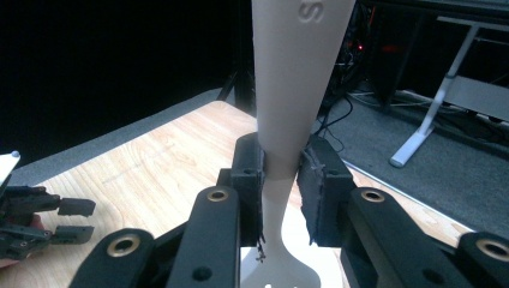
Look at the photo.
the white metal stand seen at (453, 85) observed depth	134 cm
